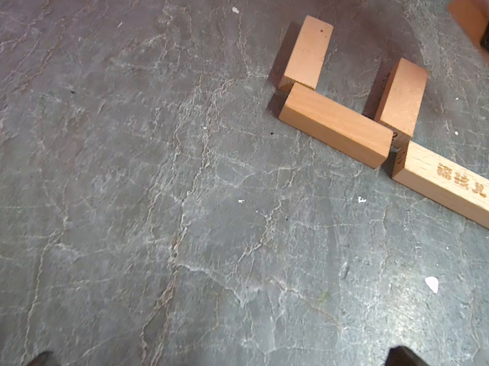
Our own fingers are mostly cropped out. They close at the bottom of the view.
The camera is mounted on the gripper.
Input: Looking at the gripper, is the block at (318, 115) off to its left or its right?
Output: Right
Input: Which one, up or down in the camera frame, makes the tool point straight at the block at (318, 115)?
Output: Up
